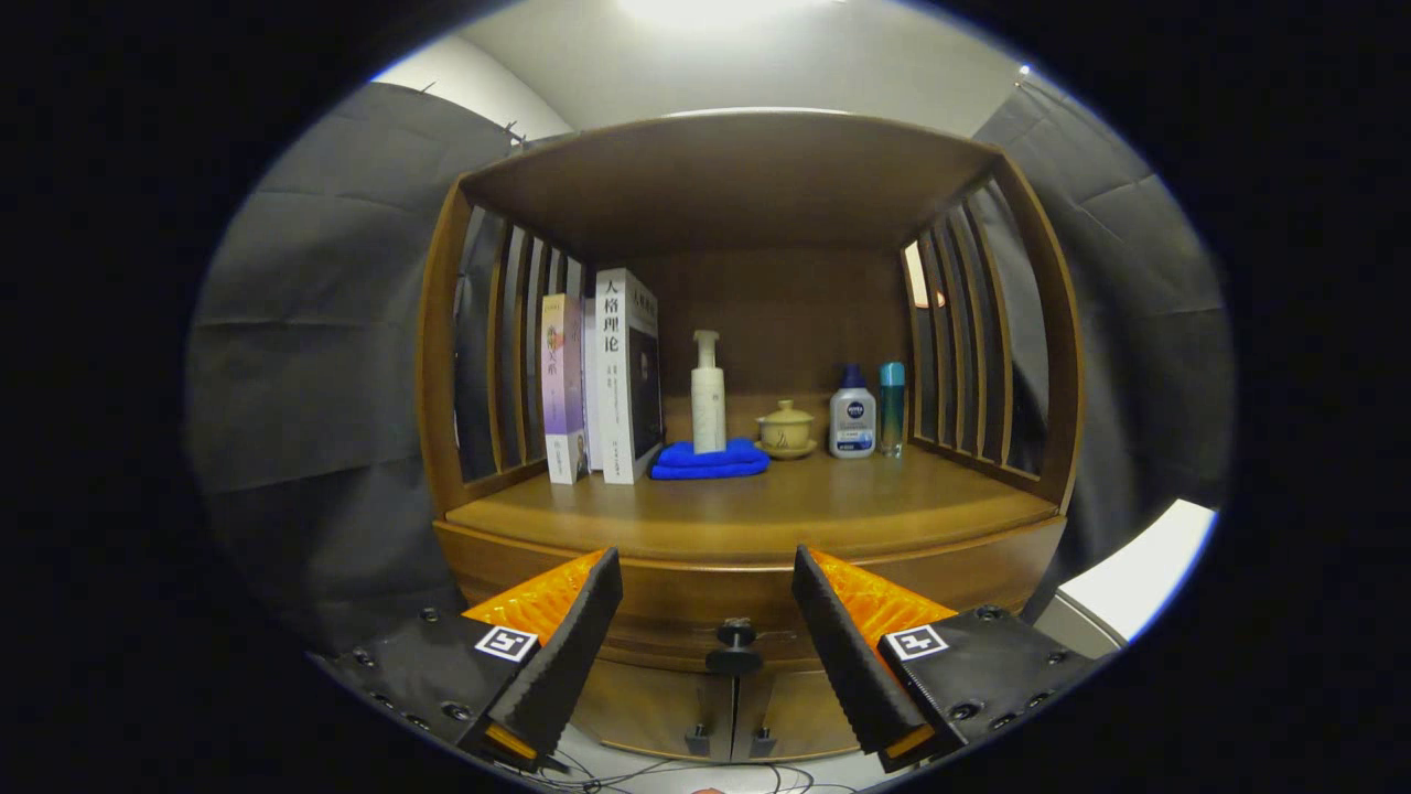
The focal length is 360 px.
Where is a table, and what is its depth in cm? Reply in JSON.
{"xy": [761, 513], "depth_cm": 28.6}
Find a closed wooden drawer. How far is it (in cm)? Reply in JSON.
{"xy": [706, 596], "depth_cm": 20.4}
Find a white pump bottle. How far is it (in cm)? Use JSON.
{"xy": [708, 392], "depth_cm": 45.2}
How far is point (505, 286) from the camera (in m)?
0.36
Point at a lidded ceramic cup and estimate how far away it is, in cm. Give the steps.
Position in the image: (786, 428)
Edges: (758, 429), (812, 429)
Size in the image = 812 - 758 = 54 px
True size ≈ 7.1 cm
Depth = focal length × true size / size in the image = 360 × 7.1 / 54 = 47.3 cm
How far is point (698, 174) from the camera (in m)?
0.30
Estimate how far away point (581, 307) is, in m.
0.39
